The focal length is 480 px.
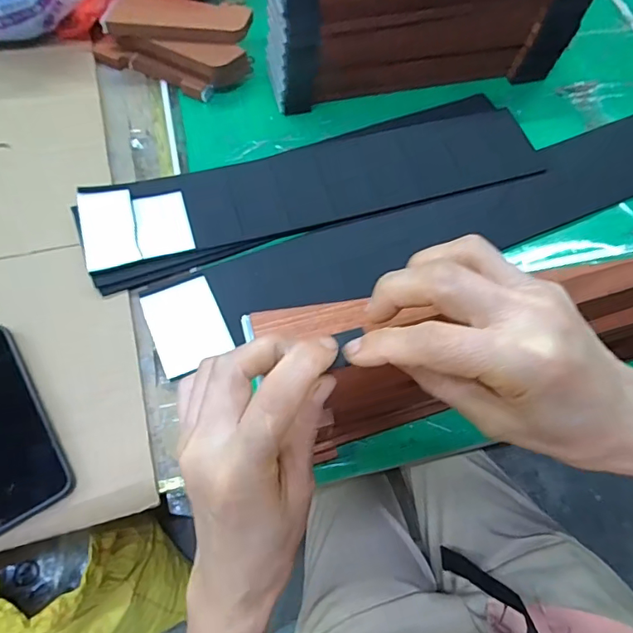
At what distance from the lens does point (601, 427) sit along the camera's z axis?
0.184 m

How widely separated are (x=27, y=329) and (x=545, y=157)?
1.846 ft

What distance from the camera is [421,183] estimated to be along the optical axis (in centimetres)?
50.7

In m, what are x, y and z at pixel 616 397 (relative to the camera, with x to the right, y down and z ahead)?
(0.115, 0.031, 0.184)

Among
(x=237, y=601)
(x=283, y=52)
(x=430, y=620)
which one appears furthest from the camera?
(x=283, y=52)

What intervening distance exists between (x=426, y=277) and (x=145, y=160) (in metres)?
0.445

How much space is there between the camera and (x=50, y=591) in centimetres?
65.9

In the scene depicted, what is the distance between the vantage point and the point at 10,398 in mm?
391

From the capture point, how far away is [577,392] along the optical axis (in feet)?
0.572

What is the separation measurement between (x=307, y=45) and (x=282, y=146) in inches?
4.12

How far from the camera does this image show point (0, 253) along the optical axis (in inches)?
18.27

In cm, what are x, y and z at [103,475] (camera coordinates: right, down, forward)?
(-16.9, 12.6, 37.9)

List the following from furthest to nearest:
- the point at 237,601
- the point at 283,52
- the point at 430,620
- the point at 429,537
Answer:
1. the point at 429,537
2. the point at 283,52
3. the point at 430,620
4. the point at 237,601

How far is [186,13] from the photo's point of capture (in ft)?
1.807

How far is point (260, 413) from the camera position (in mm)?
181

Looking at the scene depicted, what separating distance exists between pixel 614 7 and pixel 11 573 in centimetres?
117.9

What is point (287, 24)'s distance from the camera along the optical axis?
0.464 m

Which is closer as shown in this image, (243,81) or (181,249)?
(181,249)

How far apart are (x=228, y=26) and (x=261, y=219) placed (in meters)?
0.246

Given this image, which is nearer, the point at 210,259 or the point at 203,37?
the point at 210,259

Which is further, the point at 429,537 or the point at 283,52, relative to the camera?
the point at 429,537

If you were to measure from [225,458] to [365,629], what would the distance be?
14.64 inches

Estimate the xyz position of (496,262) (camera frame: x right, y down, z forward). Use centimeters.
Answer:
(7.5, -2.2, 19.8)
